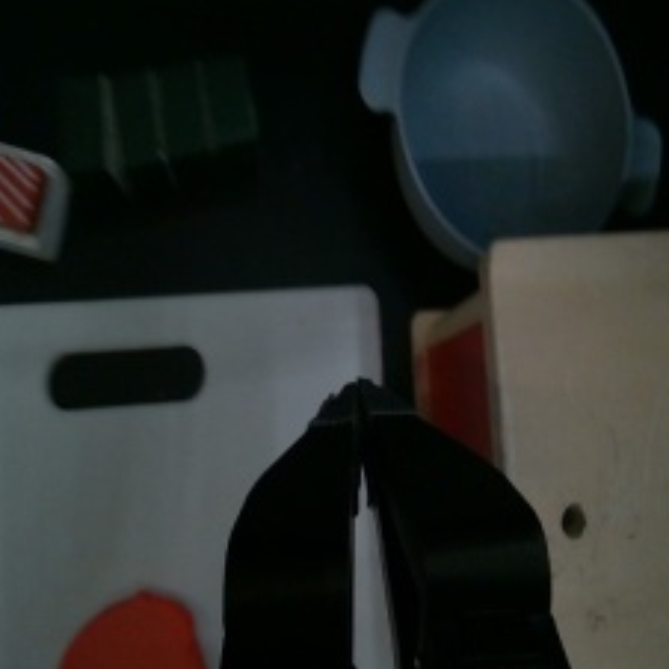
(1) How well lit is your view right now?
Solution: Very dim and dark
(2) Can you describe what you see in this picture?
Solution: My closed black gripper is above a pale cutting board with a red item on it, near a light wooden object, a bluish bowl with two handles, a dark green item and a red and white striped item, all on a dark surface.
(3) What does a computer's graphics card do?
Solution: It renders the images and video that are shown on the screen.
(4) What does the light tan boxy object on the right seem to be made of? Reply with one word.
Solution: Wood
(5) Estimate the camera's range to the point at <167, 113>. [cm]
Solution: 27.2 cm
